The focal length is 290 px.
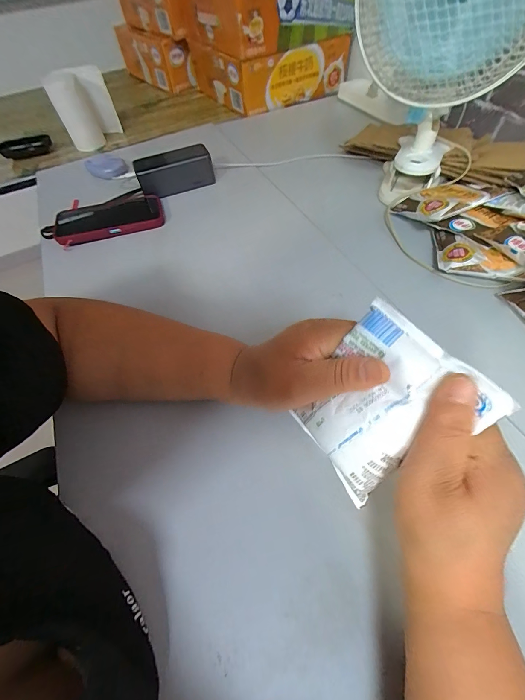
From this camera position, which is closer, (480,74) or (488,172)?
(480,74)

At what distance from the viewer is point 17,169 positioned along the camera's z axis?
2.348 feet

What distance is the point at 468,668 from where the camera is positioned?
0.135 meters

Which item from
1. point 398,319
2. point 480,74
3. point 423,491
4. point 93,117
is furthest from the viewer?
point 93,117

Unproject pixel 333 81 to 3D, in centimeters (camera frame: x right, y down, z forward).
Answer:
(19.2, -72.3, 78.8)

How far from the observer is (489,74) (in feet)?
1.081

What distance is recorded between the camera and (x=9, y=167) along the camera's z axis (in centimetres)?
72.5

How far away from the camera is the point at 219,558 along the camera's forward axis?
23.2 cm

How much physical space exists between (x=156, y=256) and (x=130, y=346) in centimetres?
27.4

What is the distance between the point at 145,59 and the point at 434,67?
107.5 cm

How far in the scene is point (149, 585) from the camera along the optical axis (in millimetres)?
222

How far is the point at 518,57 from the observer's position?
32.0 cm

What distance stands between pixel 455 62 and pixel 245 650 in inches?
23.16

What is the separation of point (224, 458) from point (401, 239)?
0.397m

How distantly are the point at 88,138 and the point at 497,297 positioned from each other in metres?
0.957

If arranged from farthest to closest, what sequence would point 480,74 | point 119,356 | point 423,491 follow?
point 480,74 > point 119,356 > point 423,491

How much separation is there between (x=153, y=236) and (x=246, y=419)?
37.0cm

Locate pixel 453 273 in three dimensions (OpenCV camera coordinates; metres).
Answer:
(0.243, -0.098, 0.372)

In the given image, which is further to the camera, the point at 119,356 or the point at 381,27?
the point at 381,27

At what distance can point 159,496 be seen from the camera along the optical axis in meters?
0.260

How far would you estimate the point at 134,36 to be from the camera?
99.1cm

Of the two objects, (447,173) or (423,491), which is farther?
(447,173)

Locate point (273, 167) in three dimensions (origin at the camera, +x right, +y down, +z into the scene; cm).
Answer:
(2.2, -36.7, 58.7)
